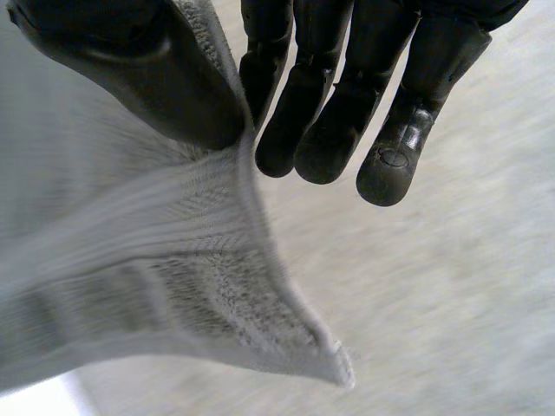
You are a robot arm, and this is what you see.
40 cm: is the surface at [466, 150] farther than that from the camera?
Yes.
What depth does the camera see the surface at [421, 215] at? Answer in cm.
Depth: 56.1 cm.
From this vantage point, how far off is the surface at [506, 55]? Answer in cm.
I'd estimate 58.3 cm.
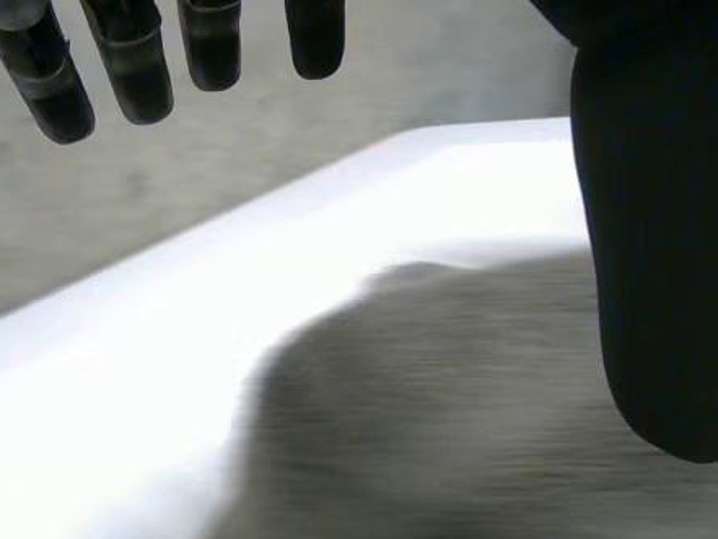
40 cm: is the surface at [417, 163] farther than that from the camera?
Yes.
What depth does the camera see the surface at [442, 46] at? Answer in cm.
Depth: 102.4 cm.
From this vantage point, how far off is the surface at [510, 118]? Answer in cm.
I'd estimate 116.2 cm.
